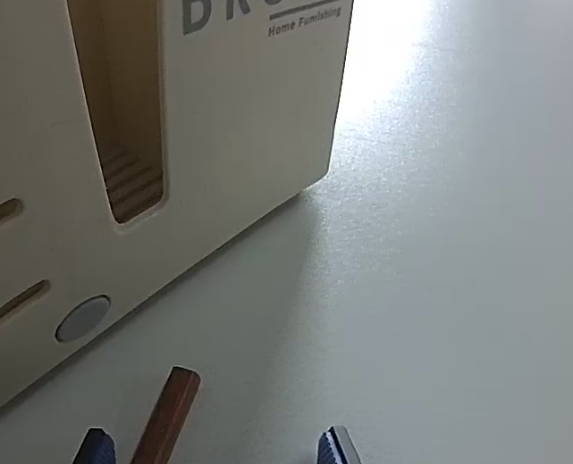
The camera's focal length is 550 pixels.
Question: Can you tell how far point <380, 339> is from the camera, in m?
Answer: 0.154

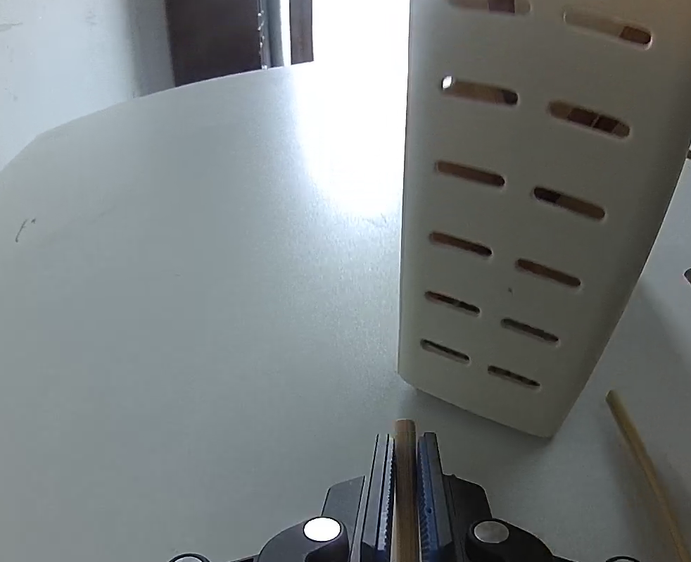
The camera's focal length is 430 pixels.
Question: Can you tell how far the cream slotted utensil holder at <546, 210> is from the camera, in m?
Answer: 0.094

